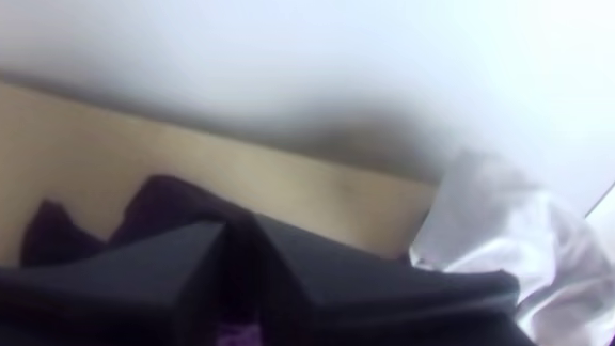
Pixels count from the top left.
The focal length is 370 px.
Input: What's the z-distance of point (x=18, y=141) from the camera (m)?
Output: Around 0.463 m.
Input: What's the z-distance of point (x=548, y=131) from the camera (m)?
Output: Around 0.555 m.
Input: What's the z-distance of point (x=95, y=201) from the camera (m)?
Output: Around 0.428 m.
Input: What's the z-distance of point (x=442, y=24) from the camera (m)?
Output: Around 0.462 m.
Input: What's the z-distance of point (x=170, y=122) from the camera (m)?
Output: Around 0.704 m.
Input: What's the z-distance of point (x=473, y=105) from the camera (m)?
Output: Around 0.552 m.
